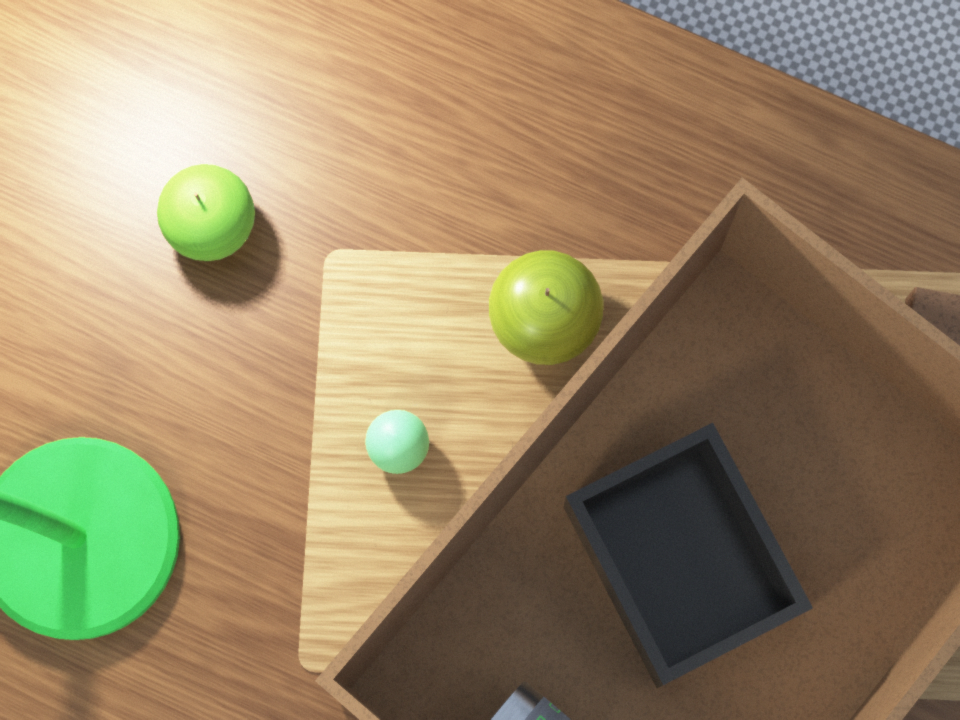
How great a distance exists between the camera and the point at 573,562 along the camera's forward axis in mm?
1116

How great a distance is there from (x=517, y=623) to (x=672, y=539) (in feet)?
0.360

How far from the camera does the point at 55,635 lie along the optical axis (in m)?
1.101

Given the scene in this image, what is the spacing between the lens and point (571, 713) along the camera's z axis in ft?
3.596

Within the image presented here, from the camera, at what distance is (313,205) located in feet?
3.855

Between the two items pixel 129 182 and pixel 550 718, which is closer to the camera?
pixel 550 718

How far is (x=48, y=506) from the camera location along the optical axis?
111.5 cm

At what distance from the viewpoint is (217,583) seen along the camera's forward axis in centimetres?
112.1

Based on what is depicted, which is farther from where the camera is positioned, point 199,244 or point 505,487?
point 199,244

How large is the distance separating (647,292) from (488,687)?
266 millimetres

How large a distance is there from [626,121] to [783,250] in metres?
0.165

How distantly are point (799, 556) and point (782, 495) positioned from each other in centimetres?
3.9

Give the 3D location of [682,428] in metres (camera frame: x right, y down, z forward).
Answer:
(0.128, 0.043, 1.134)

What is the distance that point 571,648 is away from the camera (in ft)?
3.624

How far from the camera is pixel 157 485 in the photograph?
3.670 ft

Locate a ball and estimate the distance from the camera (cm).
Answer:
(397, 441), 109.8 cm

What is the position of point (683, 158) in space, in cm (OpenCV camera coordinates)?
(13.4, -13.3, 117.8)
